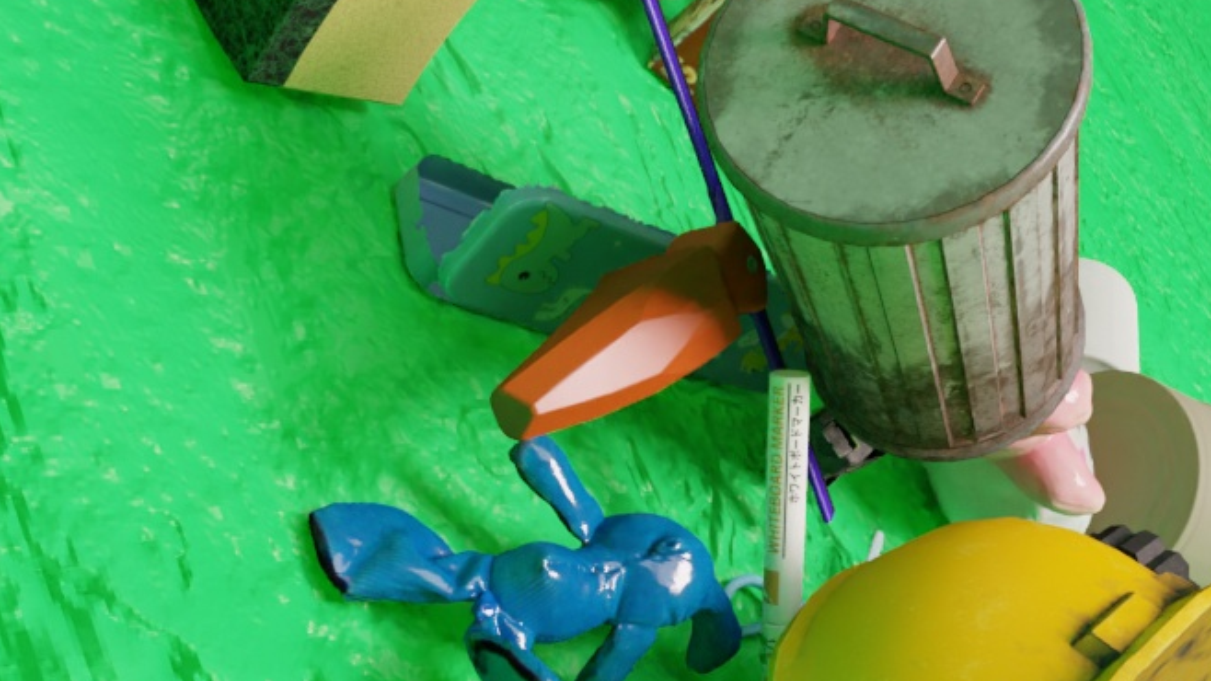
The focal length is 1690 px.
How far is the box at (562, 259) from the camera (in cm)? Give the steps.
Edges: (396, 223), (755, 335)
Physical size ≈ 16.1 cm
Size in pixels = √((755 − 396)² + (335 − 223)²) = 376 px
Distance = focal length × physical size / size in pixels = 1690 × 16.1 / 376 = 72.4 cm
